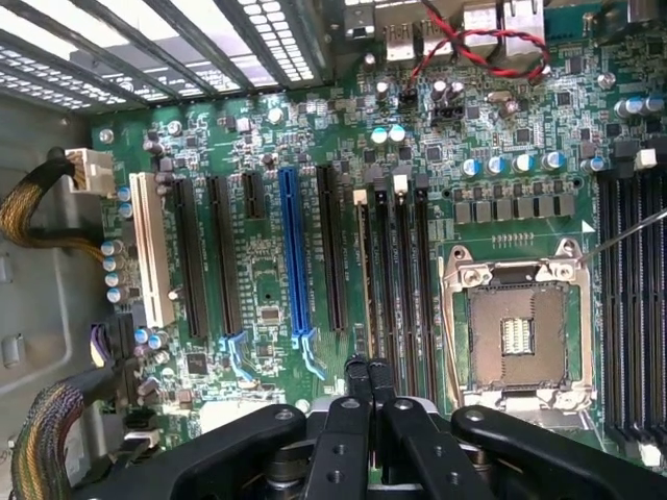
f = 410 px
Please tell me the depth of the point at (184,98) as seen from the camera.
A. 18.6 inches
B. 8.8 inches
B
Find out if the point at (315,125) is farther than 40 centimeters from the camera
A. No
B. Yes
A
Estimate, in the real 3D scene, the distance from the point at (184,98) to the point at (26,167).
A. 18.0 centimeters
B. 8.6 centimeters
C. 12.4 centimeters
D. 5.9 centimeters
B
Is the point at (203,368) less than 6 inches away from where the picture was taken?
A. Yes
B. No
B
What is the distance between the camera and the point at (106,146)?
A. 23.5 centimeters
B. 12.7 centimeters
A
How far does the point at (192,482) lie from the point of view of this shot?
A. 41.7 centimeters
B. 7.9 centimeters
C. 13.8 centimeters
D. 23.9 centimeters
B
